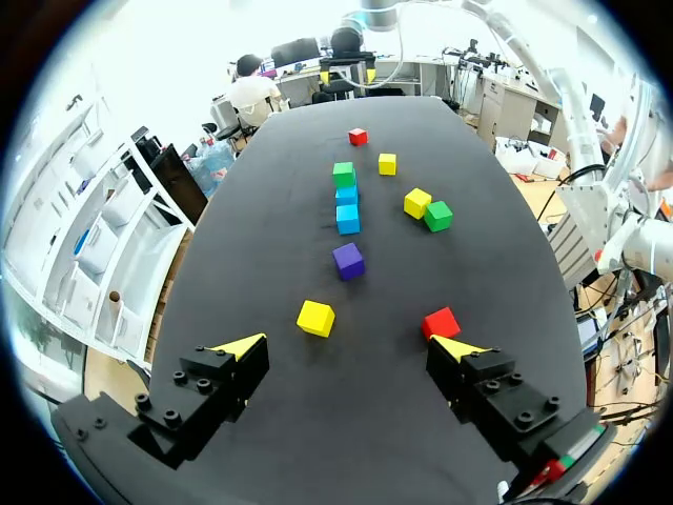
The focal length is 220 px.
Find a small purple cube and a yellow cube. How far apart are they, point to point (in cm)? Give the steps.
Small purple cube: at (349, 260), depth: about 26.5 cm
Yellow cube: at (317, 316), depth: about 23.1 cm
Offset in the image plane: about 6.9 cm
Depth offset = 26.5 - 23.1 = 3.4 cm
Total distance = sqrt(offset in the image plane^2 + depth offset^2) = sqrt(6.9^2 + 3.4^2) = 7.7 cm
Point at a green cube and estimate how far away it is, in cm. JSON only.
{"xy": [437, 216], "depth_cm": 28.5}
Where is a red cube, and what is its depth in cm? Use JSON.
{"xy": [440, 323], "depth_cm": 20.8}
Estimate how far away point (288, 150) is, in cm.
50.7
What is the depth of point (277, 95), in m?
1.623
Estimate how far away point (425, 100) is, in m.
0.636
